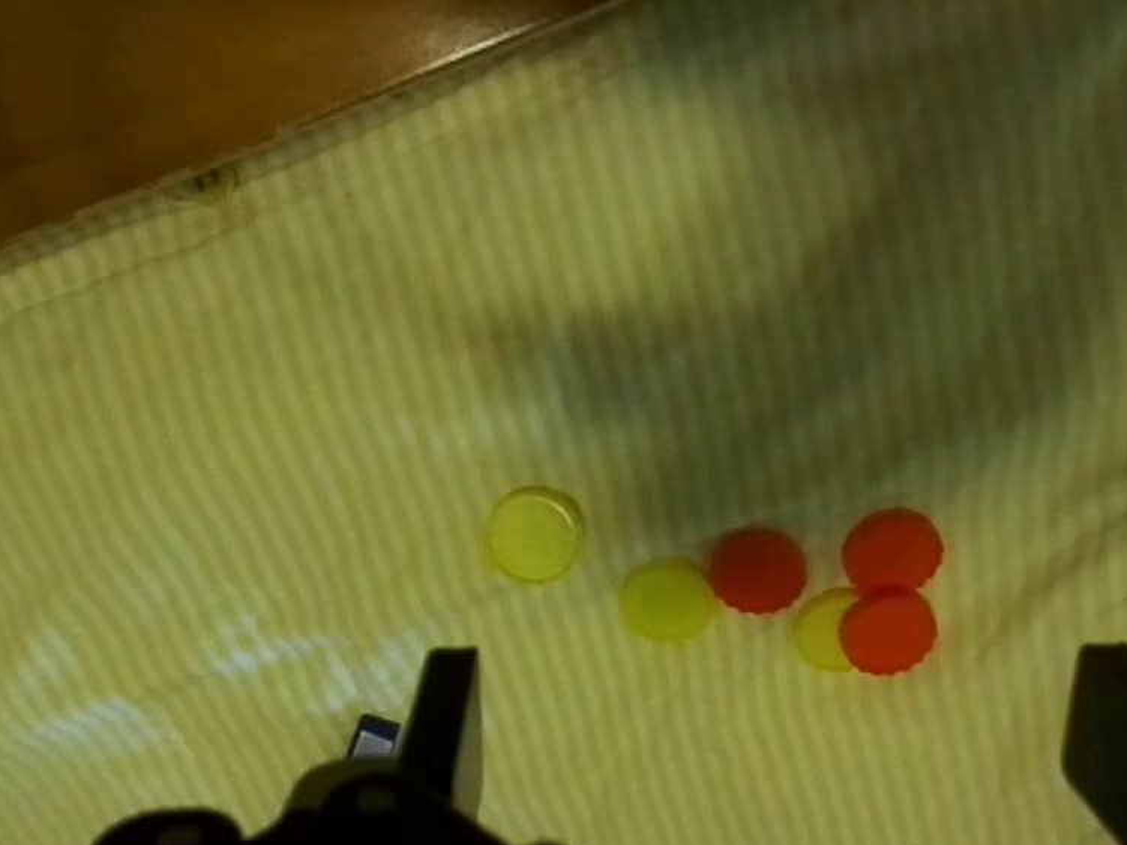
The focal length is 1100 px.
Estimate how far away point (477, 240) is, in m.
0.330
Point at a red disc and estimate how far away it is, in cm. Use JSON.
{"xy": [760, 572], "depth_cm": 36.7}
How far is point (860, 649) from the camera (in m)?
0.376
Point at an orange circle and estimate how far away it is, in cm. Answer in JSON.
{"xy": [887, 632], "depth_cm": 37.3}
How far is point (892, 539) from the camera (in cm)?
35.9
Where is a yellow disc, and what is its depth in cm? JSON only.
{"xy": [533, 515], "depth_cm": 35.7}
